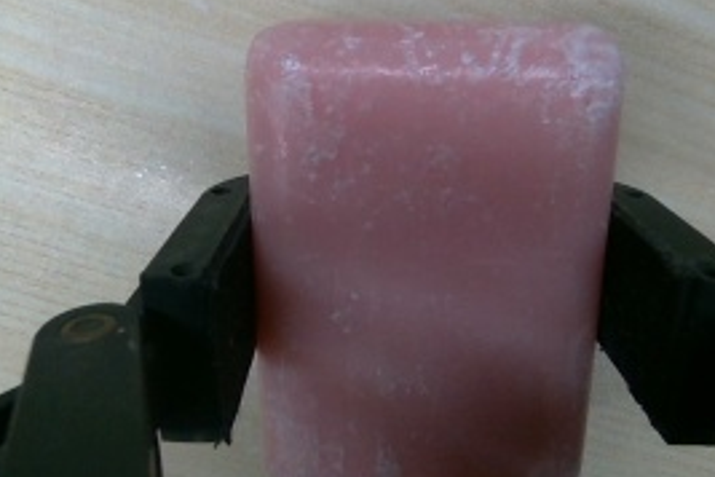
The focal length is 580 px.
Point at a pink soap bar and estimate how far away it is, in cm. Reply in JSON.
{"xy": [432, 127], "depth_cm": 7.2}
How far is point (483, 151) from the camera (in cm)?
7.3
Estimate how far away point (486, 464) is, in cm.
8.3
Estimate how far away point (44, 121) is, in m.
0.111
